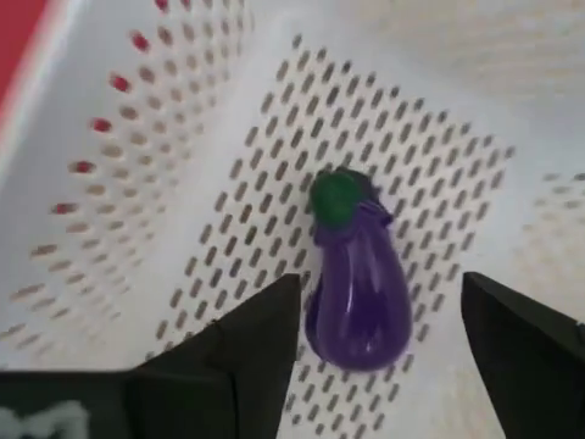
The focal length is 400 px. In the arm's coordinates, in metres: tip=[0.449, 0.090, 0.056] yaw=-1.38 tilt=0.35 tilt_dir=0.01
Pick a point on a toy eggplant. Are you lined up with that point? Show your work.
Toy eggplant: pixel (357, 321)
Spot straight below the gripper: (372, 278)
Gap right in the picture ~ -0.005 m
Gap up in the picture ~ -0.013 m
Picture right, in the arm's axes = (cos(yaw), sin(yaw)) = (cos(-1.38), sin(-1.38)) = (0.190, -0.982)
Picture up, in the arm's axes = (-sin(yaw), cos(yaw)) = (0.982, 0.190)
Move = gap right * picture right + gap up * picture up = -0.005 * (0.190, -0.982) + (-0.013) * (0.982, 0.190) = (-0.014, 0.002) m
Goal = tip + move = (0.449, 0.090) + (-0.014, 0.002) = (0.435, 0.092) m
Distance to move = sqrt((-0.014)**2 + 0.002**2) = 0.014 m
Lined up (within 0.02 m)? 0.014 < 0.02, so yes
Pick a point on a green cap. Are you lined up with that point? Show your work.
Green cap: pixel (335, 190)
Spot straight below the gripper: (372, 278)
Gap right in the picture ~ -0.012 m
Gap up in the picture ~ 0.029 m
Picture right, in the arm's axes = (cos(yaw), sin(yaw)) = (cos(-1.38), sin(-1.38)) = (0.190, -0.982)
Picture up, in the arm's axes = (-sin(yaw), cos(yaw)) = (0.982, 0.190)
Move = gap right * picture right + gap up * picture up = -0.012 * (0.190, -0.982) + 0.029 * (0.982, 0.190) = (0.026, 0.017) m
Goal = tip + move = (0.449, 0.090) + (0.026, 0.017) = (0.475, 0.107) m
Distance to move = sqrt(0.026**2 + 0.017**2) = 0.031 m
Lined up (within 0.02 m)? 0.031 >= 0.02, so no
